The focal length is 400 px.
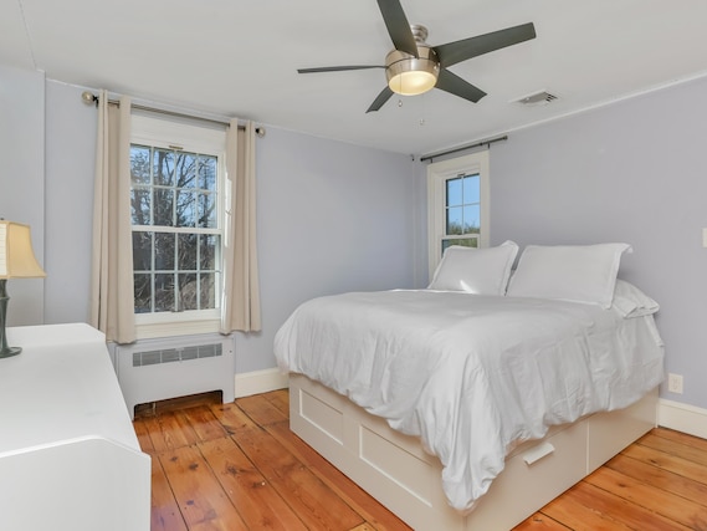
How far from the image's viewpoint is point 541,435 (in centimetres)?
159

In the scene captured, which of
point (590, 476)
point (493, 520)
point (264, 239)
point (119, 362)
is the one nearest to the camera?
point (493, 520)

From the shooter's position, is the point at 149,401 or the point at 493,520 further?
the point at 149,401

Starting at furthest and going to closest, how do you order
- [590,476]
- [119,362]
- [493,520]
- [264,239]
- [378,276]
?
[378,276], [264,239], [119,362], [590,476], [493,520]

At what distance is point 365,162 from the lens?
161 inches

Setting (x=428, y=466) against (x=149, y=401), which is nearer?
(x=428, y=466)

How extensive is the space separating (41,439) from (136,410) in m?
2.62

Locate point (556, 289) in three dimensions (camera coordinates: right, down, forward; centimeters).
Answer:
(128, 15, 252)

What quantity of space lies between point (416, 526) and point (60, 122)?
313 cm

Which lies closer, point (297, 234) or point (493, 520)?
point (493, 520)

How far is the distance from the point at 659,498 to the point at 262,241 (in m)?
2.98

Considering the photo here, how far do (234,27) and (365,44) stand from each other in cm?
68

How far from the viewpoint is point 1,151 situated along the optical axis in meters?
2.38

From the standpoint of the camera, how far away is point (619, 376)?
6.82 ft

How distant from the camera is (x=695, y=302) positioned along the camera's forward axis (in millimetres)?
2519

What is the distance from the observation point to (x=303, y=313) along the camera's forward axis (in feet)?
8.11

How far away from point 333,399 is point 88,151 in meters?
2.33

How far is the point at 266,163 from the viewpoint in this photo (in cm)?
344

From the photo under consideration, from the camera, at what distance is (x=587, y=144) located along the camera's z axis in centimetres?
302

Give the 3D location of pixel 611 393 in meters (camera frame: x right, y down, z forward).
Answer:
(1.30, 0.64, 2.01)

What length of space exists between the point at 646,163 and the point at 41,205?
3.97 metres

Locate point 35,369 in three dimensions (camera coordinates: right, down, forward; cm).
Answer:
(-102, 33, 128)

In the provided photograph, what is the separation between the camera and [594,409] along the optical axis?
74.5 inches
